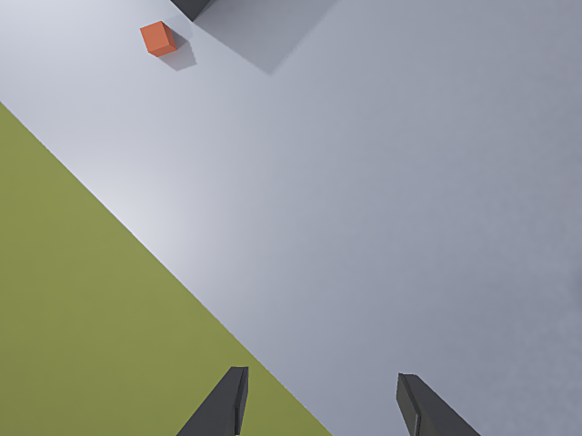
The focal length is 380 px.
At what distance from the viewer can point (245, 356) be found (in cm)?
113.6

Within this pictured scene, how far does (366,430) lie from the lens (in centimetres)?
45.0

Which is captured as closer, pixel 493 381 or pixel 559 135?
pixel 559 135

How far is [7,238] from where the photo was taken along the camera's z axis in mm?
1096

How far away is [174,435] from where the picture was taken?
47.36 inches

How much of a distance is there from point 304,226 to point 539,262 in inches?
9.89

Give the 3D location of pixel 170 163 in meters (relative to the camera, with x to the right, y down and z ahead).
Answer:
(-0.126, -0.058, 0.398)

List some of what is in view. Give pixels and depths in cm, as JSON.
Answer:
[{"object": "block", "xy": [158, 39], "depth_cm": 35.3}]

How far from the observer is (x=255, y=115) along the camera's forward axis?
1.261 feet

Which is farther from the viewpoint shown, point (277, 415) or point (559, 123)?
point (277, 415)

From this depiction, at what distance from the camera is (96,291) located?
1.116 m

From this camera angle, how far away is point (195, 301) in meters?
1.108

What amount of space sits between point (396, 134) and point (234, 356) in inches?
37.32

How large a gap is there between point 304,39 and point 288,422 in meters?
1.142

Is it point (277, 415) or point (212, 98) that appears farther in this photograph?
point (277, 415)

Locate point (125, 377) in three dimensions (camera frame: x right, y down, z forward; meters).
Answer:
(-0.511, 0.492, 1.169)

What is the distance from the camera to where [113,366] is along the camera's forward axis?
3.818 feet

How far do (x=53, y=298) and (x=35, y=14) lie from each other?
0.983m
